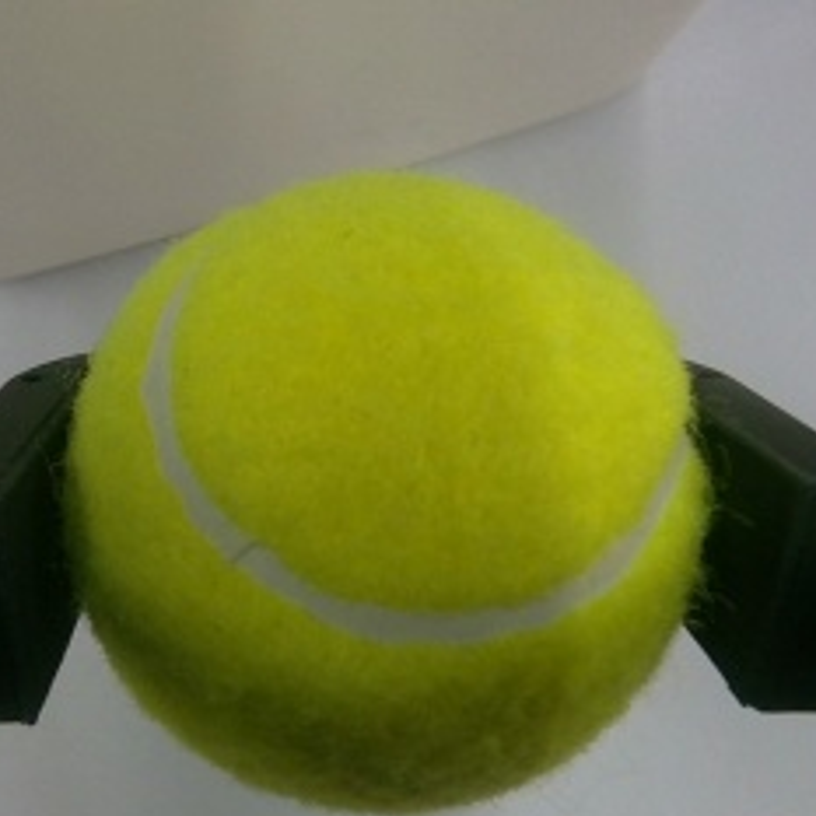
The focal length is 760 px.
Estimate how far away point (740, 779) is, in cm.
22.7
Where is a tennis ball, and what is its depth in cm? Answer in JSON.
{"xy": [383, 488], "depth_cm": 6.8}
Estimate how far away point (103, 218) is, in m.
0.207
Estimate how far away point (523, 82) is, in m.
0.192
